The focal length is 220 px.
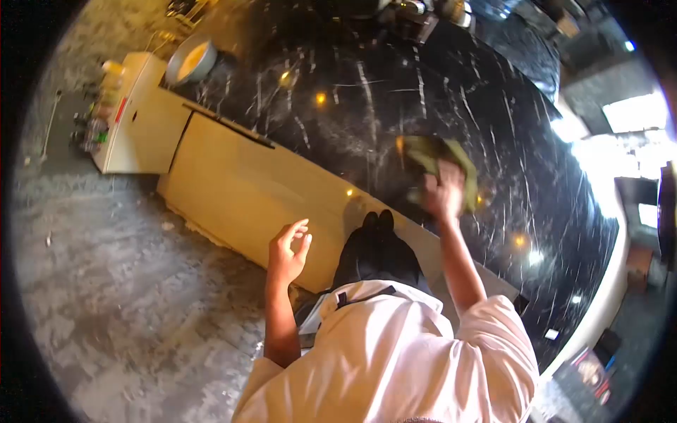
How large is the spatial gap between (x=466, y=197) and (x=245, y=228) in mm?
1725

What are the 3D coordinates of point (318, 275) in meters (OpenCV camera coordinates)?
(-0.199, 0.459, 1.608)

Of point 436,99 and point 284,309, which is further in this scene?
point 436,99

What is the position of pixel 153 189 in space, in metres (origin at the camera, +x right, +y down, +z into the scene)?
(-2.063, -0.283, 1.664)

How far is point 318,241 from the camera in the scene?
160.4 centimetres

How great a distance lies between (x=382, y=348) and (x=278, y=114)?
672mm

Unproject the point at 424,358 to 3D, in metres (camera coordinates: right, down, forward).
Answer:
(0.102, 0.181, 0.217)

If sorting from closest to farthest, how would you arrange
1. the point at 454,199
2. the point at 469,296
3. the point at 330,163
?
the point at 469,296, the point at 454,199, the point at 330,163

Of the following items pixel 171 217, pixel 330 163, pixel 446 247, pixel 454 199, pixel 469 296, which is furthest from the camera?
pixel 171 217

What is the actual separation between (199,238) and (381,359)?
1.855m

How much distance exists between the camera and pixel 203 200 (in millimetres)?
1750

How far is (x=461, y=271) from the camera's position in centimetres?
43.2

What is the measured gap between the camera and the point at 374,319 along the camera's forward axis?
351 mm

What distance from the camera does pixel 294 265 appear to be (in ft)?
1.400

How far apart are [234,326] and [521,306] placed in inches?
54.31

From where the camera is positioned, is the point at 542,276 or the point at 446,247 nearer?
the point at 446,247

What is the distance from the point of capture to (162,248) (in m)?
1.098

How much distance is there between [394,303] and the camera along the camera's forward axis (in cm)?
43.8

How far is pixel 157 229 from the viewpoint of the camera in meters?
1.252

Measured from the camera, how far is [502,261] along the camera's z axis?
0.588 metres

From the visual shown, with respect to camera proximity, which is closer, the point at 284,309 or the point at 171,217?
the point at 284,309

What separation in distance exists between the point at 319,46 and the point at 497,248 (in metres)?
0.901

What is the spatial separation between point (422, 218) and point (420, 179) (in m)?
0.111
